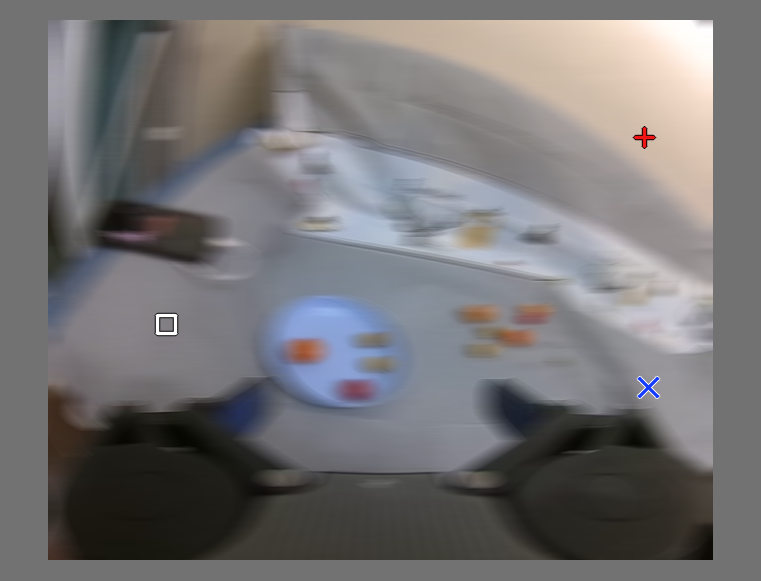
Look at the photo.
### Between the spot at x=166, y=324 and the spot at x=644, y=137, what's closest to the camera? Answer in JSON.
{"result": "spot at x=166, y=324"}

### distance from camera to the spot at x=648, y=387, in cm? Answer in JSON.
{"result_cm": 66.6}

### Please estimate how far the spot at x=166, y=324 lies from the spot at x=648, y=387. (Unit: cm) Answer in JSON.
{"result_cm": 105.3}

